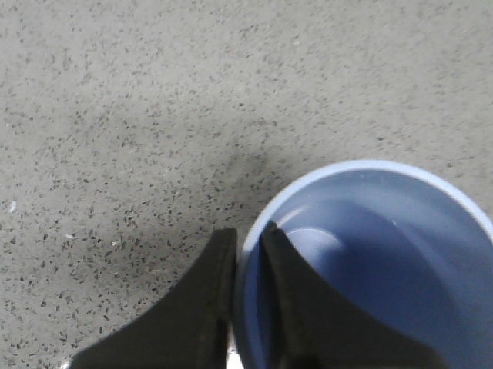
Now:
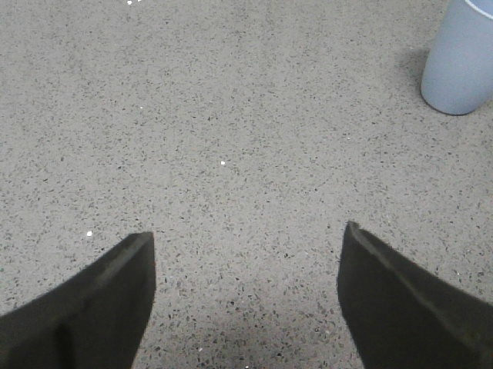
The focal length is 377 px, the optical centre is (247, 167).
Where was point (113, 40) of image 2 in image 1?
[34, 120]
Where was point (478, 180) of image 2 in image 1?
out of view
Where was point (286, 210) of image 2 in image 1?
out of view
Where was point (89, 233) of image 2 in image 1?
out of view
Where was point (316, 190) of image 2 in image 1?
out of view
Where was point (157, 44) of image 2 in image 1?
[117, 139]
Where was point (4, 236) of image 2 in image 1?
out of view
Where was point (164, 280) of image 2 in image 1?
out of view
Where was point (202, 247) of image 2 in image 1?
out of view
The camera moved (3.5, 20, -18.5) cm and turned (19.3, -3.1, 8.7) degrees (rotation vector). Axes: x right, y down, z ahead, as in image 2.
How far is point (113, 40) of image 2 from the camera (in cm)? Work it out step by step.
In image 1: (34, 120)
Lens distortion: small
With the camera's turn undone = (34, 120) rotated by (-19.3, 3.1, -8.7) degrees = (60, 279)
Disparity in y = 279 − 40 = 239 px
Pixels from centre = 279 − 167 = 112 px
Depth = (focal length × move down − pixels from centre × move ahead) / disparity = (377 × 20 − 112 × (-18.5)) / 239 = (7540 − (-2072)) / 239 = 9612 / 239 = 40.2 cm
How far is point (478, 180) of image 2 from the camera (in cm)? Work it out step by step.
In image 1: out of view, so can't triangulate
Depth by eye ≈ 31.6 cm
